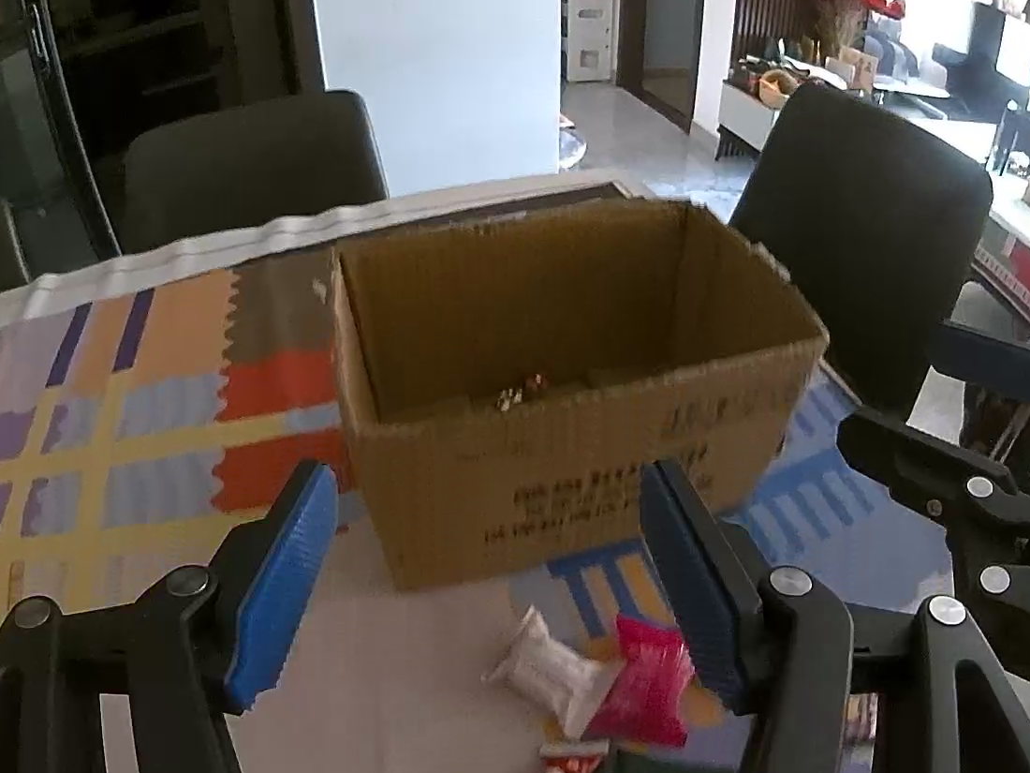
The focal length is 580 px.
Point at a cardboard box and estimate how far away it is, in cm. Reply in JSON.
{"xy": [669, 337], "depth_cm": 41.7}
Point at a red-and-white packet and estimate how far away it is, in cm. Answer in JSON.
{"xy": [569, 765], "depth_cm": 21.6}
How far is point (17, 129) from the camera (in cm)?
115.5
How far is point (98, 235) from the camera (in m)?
1.40
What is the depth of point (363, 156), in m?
0.75
